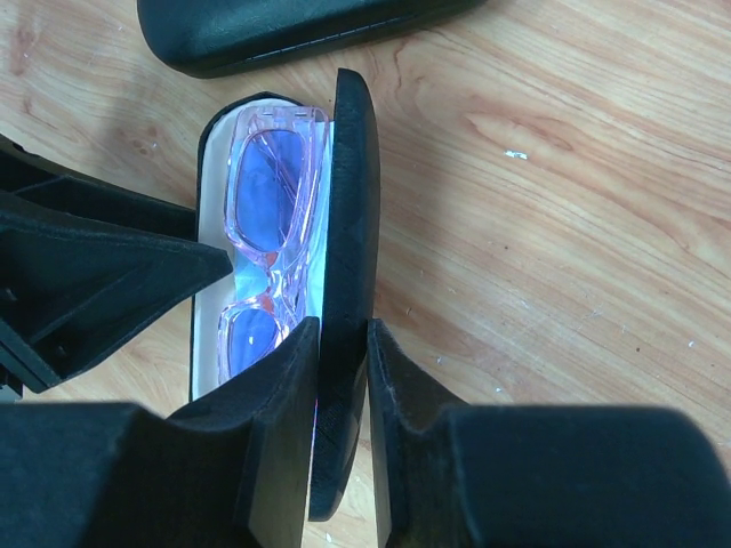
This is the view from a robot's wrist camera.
> whats closer to the camera the point at (486, 391) or the point at (31, 151)
(1) the point at (31, 151) (2) the point at (486, 391)
(2) the point at (486, 391)
> The point at (688, 327) or the point at (331, 424), farther from camera?
(1) the point at (688, 327) (2) the point at (331, 424)
(1) the point at (688, 327)
> Distance of the point at (176, 93) from the lens?
(1) 42.6 cm (2) 22.3 cm (3) 11.7 cm (4) 6.1 cm
(2) 22.3 cm
> Give me the depth of the point at (166, 498).
(1) 8.3 cm (2) 4.4 cm (3) 2.3 cm (4) 15.5 cm
(2) 4.4 cm
> Looking at this photo, what's the depth of the point at (684, 103)?
(1) 176.8 cm (2) 18.0 cm (3) 38.6 cm (4) 82.6 cm
(2) 18.0 cm
> Compute the norm of the vector from the point at (166, 498) to the point at (688, 327).
(1) 10.0 cm (2) 44.6 cm (3) 21.2 cm (4) 93.9 cm
(3) 21.2 cm
